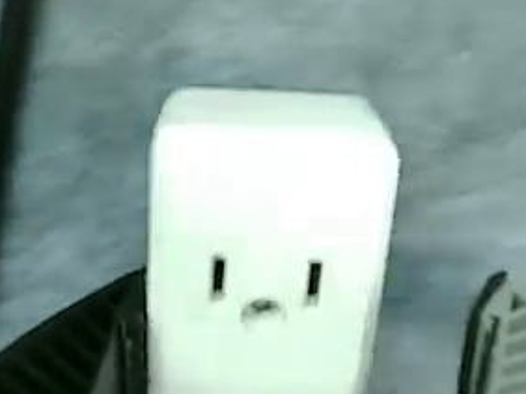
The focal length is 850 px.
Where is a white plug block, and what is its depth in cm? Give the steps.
Position in the image: (273, 183)
Edge pixels: (149, 288), (380, 296)
Span in the image = sqrt((380 - 149)^2 + (296 - 288)^2) = 231 px
Physical span ≈ 3.0 cm
Depth = focal length * physical span / span in the image = 850 * 3.0 / 231 = 11.0 cm
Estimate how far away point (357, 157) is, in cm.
10.5
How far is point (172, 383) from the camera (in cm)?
11.8
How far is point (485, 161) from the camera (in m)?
0.114
